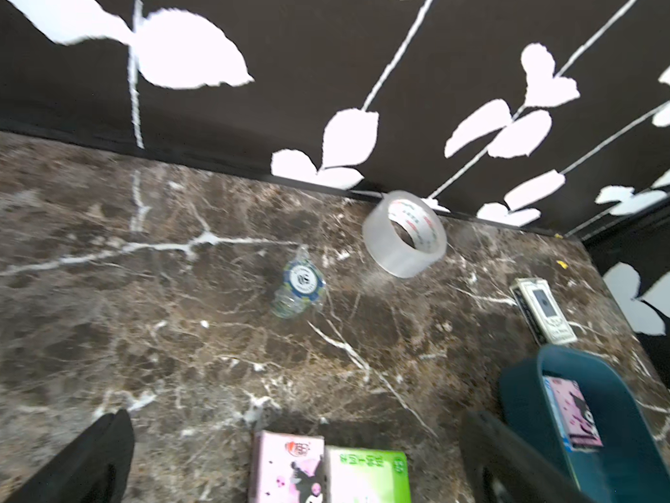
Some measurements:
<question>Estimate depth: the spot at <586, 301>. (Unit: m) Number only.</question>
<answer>0.634</answer>
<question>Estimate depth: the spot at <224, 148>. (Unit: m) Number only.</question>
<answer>0.392</answer>
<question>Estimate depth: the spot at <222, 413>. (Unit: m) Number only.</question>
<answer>0.264</answer>
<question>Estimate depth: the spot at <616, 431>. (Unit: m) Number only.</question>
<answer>0.442</answer>
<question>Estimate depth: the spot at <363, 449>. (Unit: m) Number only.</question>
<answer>0.282</answer>
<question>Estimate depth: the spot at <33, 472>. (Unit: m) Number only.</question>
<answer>0.194</answer>
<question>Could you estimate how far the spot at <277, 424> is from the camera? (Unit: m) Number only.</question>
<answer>0.282</answer>
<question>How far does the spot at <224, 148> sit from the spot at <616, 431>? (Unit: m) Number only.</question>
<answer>0.579</answer>
